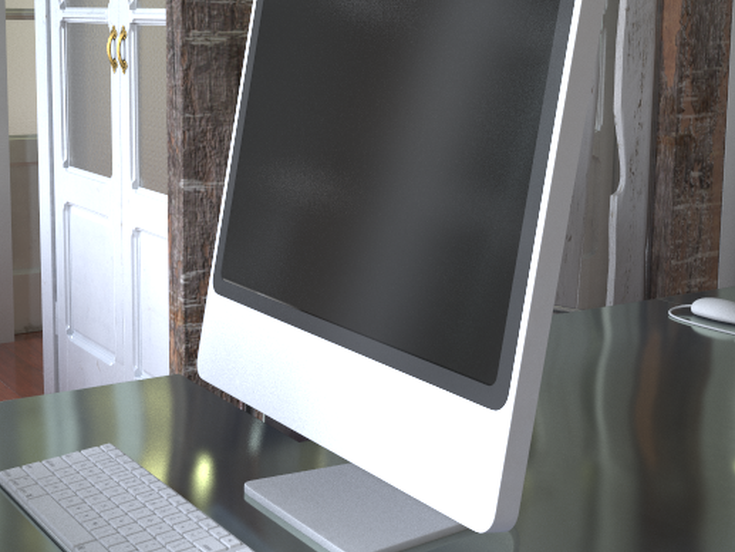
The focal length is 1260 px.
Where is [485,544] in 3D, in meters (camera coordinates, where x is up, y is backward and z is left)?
(-0.23, -1.08, -0.10)

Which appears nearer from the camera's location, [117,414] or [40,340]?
[117,414]

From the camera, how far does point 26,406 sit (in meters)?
1.43

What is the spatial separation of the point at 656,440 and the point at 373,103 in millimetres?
520

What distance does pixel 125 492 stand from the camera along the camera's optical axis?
1147 mm

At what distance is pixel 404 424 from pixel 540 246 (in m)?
0.20

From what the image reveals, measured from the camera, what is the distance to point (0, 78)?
434cm

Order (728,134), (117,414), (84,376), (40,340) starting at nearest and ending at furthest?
(117,414), (728,134), (84,376), (40,340)

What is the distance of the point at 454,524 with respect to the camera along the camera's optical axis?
1.10 metres

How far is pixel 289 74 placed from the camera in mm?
1191

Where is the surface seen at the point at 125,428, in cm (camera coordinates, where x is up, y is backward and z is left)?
(-16, -136, 26)

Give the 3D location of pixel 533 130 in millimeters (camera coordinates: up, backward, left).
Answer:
(105, -899, -119)

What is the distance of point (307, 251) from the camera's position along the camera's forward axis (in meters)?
1.14

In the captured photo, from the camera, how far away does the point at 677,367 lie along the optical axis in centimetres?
162

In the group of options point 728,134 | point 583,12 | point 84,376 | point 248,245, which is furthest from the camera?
point 84,376

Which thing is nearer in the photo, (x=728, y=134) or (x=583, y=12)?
(x=583, y=12)

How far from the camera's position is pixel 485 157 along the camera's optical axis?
0.94 metres

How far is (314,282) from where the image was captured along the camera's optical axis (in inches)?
44.3

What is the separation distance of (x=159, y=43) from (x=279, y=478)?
2.01m

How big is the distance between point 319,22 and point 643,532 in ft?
1.77

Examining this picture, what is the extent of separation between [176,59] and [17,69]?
2414 mm

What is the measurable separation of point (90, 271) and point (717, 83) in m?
1.77
